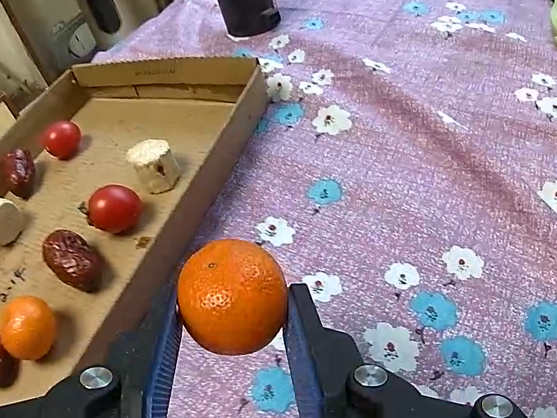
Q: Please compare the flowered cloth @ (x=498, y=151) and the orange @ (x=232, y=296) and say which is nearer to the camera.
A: the orange
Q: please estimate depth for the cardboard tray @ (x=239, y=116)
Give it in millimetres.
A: 271 mm
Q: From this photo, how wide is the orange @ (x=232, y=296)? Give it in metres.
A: 0.029 m
